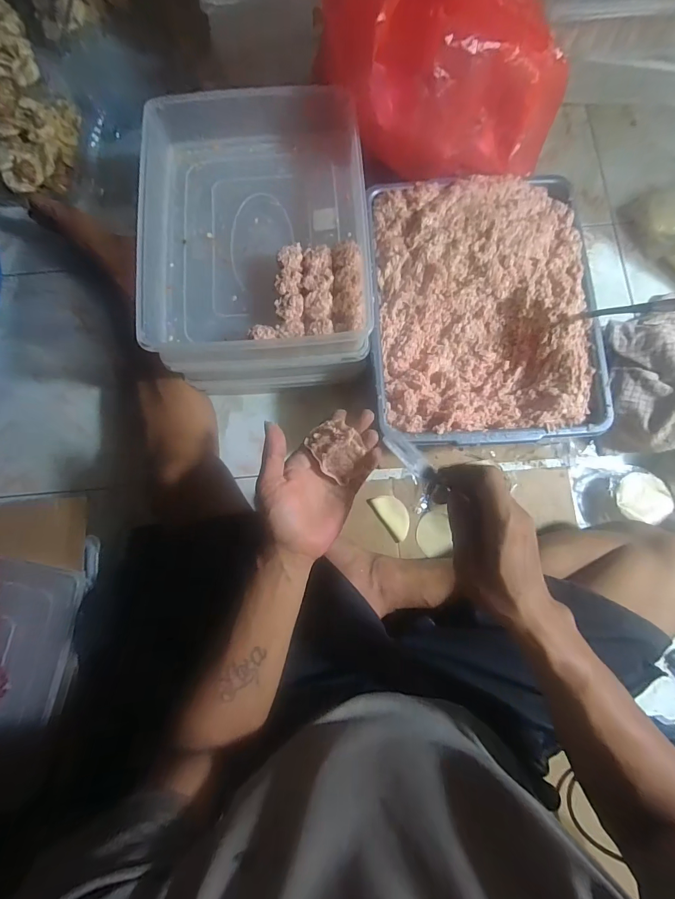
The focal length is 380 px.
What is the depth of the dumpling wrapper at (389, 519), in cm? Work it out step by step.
Endpoints: (374, 497), (404, 540)
True size ~ 8.3 cm
Size in pixels = sqrt((404 - 374)**2 + (540 - 497)**2) = 52 px
Distance from the camera = focal length * true size / size in pixels = 380 * 8.3 / 52 = 60.7 cm
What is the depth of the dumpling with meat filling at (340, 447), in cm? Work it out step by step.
Endpoints: (307, 436), (349, 479)
True size ~ 6.4 cm
Size in pixels = sqrt((349 - 307)**2 + (479 - 436)**2) = 60 px
Distance from the camera = focal length * true size / size in pixels = 380 * 6.4 / 60 = 40.5 cm
